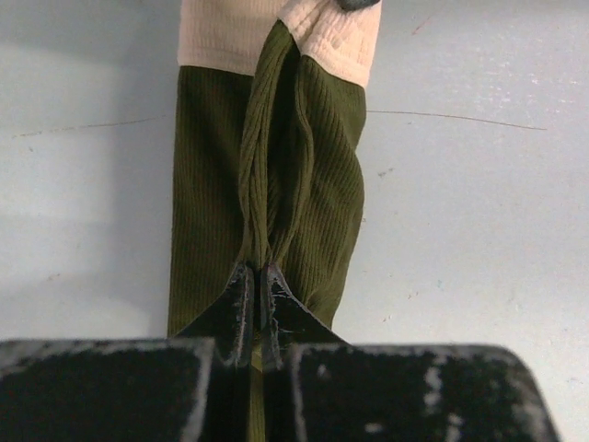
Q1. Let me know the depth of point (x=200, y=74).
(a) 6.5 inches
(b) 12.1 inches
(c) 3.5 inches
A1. (a) 6.5 inches

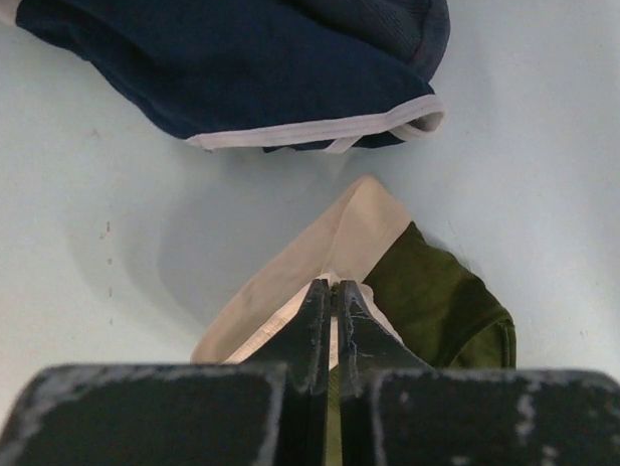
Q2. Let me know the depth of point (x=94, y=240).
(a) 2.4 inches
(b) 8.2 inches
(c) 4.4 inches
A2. (b) 8.2 inches

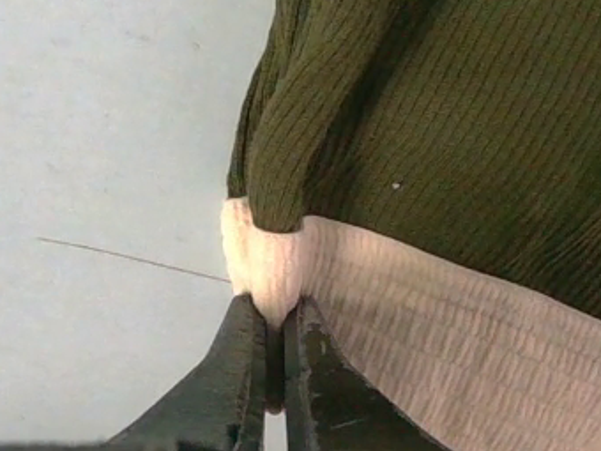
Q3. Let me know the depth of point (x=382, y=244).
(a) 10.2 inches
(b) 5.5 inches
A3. (b) 5.5 inches

